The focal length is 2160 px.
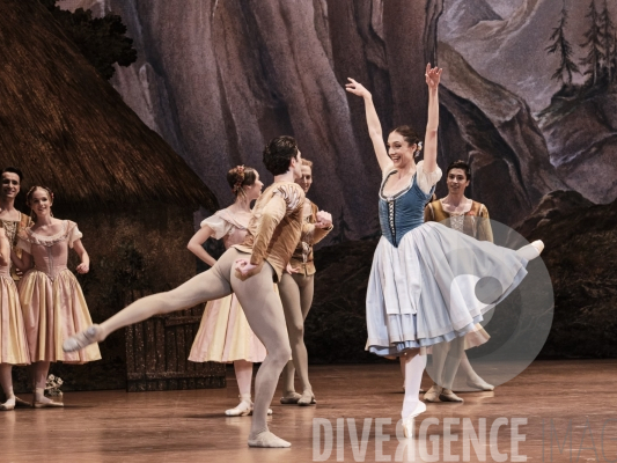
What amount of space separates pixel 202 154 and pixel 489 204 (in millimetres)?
4188

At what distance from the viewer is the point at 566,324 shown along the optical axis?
27.6m

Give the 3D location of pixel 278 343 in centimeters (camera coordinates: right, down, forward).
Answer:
(-14, 54, 1037)

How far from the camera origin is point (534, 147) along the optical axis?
30.3 m

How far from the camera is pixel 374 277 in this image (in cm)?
1185

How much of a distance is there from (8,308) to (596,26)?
1567cm

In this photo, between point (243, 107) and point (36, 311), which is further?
point (243, 107)

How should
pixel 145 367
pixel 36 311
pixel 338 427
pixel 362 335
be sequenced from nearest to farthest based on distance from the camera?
pixel 338 427, pixel 36 311, pixel 145 367, pixel 362 335

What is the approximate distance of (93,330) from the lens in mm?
9763

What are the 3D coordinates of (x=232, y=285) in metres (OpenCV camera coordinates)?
(-0.37, 0.26, 10.47)

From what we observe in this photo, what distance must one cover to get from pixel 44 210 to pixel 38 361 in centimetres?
117

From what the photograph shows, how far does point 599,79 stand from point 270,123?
187 inches

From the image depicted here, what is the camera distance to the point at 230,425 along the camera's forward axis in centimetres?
1269

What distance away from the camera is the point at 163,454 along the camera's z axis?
392 inches

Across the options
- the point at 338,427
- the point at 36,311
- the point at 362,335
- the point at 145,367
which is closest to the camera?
the point at 338,427

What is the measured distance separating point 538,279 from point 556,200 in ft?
47.5

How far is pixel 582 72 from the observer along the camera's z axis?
1180 inches

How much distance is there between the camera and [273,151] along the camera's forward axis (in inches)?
443

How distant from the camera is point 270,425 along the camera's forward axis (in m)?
12.5

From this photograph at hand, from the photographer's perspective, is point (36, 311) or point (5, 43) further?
point (5, 43)

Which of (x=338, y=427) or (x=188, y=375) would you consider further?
(x=188, y=375)

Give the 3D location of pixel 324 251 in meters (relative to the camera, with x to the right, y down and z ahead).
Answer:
(0.22, 0.28, 29.72)

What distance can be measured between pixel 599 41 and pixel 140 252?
37.9ft
